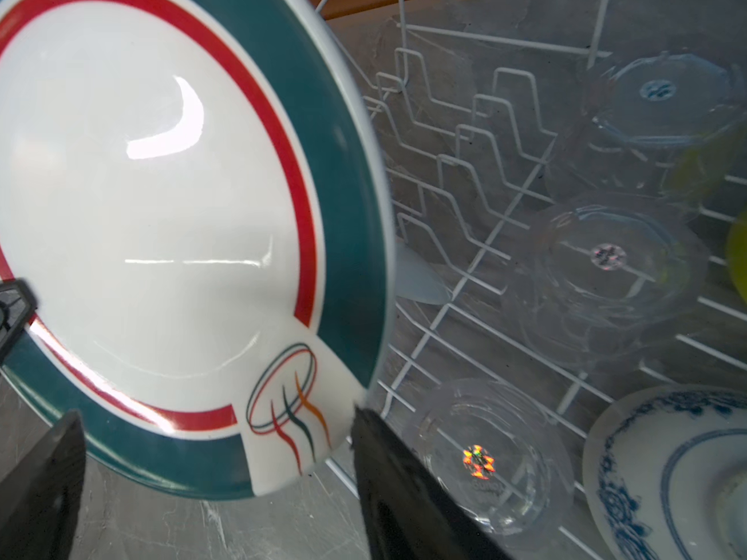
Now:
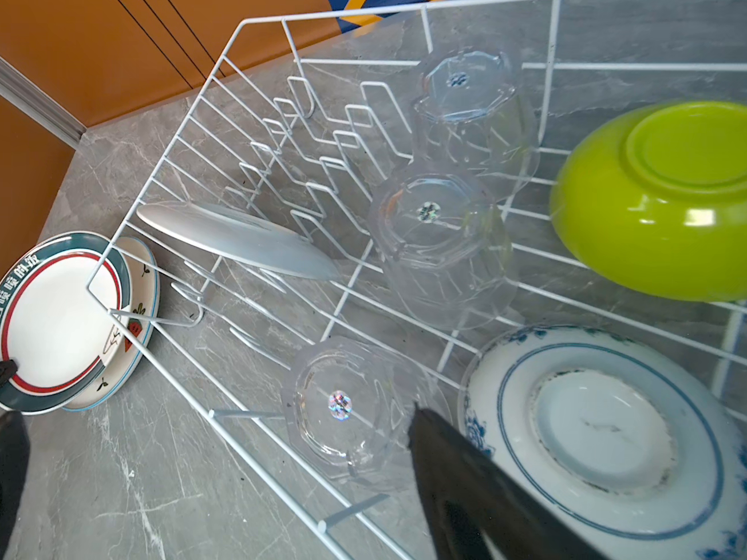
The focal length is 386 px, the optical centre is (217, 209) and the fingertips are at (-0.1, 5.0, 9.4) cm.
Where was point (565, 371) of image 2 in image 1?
out of view
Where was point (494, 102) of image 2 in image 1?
[712, 128]
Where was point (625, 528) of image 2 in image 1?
out of view
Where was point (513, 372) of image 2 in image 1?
[686, 451]
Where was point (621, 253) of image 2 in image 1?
out of view
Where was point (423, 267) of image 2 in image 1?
[601, 325]
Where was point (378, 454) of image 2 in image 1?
[525, 527]
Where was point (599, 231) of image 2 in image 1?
out of view
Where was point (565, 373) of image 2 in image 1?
out of view
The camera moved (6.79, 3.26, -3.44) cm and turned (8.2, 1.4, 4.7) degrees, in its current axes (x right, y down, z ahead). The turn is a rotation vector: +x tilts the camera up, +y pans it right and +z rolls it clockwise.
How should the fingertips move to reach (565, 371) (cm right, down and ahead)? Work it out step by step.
Match in image 1: out of view, so can't triangulate
Depth by eye ≈ 19.0 cm
Right of the camera ≈ 17.2 cm
Down from the camera ≈ 7.5 cm
From the fingertips = (right, down, depth) - fingertips = (17.2, 7.5, 19.0) - (-0.1, 5.0, 9.4) = (17.3, 2.5, 9.6) cm
Would closing now pinch that exact spot? no
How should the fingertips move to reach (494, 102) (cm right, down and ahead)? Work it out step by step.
Match in image 1: (712, 128)
Lens distortion: small
With the camera's turn undone = (712, 128) rotated by (-8.2, -1.4, -4.7) degrees = (670, 148)
Disparity in x = 670 - 494 = 176 px
Pixels from centre = 670 - 217 = 453 px
Depth = (focal length · move right - pixels from centre · move ahead) / disparity = (386 · 6.79 - 453 · (-3.44)) / 176 = (2620.94 - (-1558.32)) / 176 = 4179.26 / 176 = 23.7 cm
Right of the camera ≈ 17.1 cm
Down from the camera ≈ -6.2 cm
From the fingertips = (right, down, depth) - fingertips = (17.1, -6.2, 23.7) - (-0.1, 5.0, 9.4) = (17.2, -11.2, 14.3) cm
Would closing now pinch that exact spot? no
